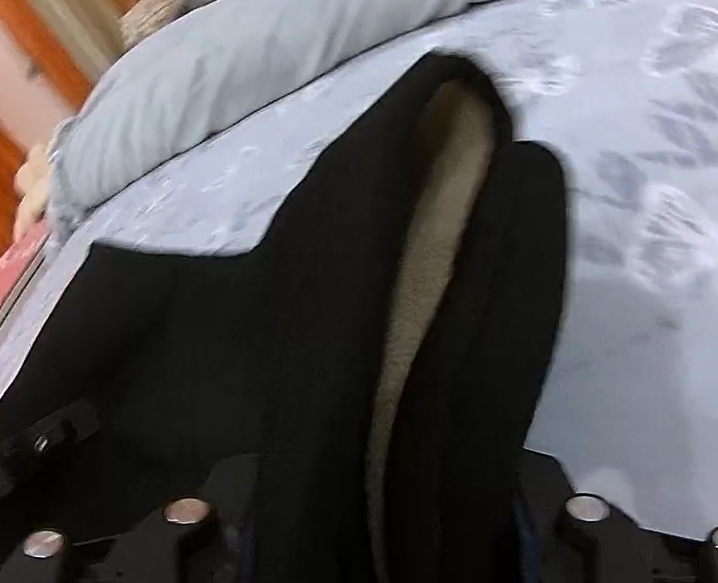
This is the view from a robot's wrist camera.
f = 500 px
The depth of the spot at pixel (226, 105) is 27.1 in.
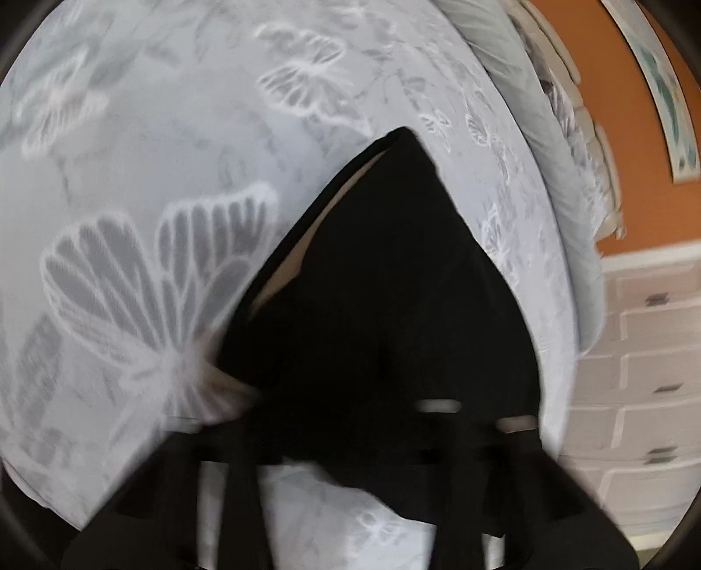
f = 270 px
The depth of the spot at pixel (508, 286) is 11.2 in.
